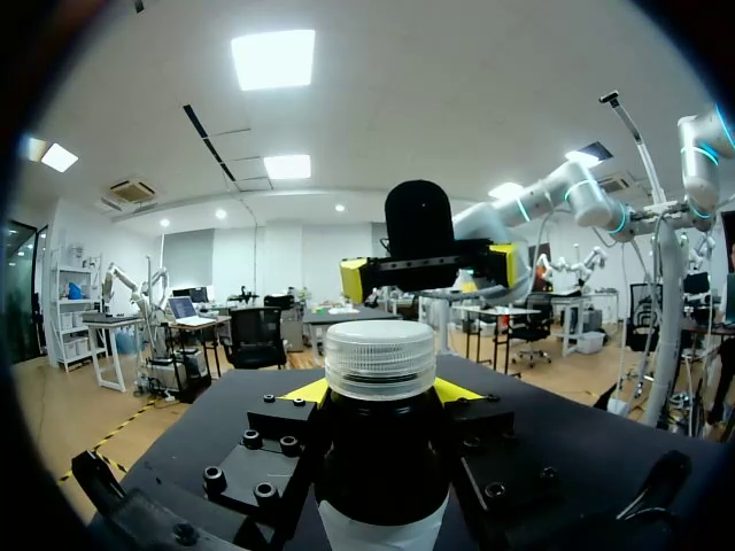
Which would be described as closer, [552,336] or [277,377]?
[277,377]

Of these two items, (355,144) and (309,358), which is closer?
(355,144)

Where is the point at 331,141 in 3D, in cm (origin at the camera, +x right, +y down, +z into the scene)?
(-43.7, -139.8, 207.7)

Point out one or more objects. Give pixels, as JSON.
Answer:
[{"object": "cap", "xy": [379, 359]}]

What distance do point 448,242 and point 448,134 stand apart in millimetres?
2354

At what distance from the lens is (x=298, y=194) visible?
3037 millimetres

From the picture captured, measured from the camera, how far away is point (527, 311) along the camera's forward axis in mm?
2328

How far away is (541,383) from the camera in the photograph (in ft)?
6.506

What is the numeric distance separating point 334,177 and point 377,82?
1.638m

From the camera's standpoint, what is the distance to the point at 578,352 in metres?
2.581

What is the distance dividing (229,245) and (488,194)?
4.667m

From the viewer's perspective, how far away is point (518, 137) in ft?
6.128

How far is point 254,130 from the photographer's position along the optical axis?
1655 millimetres

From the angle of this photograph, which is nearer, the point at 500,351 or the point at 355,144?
the point at 355,144

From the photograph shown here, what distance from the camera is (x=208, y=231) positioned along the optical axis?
3.823m

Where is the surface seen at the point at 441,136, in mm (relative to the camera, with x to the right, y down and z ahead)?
(654, -1472, 2041)

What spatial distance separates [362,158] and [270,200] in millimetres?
1472

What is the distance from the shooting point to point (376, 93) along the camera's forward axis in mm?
1442
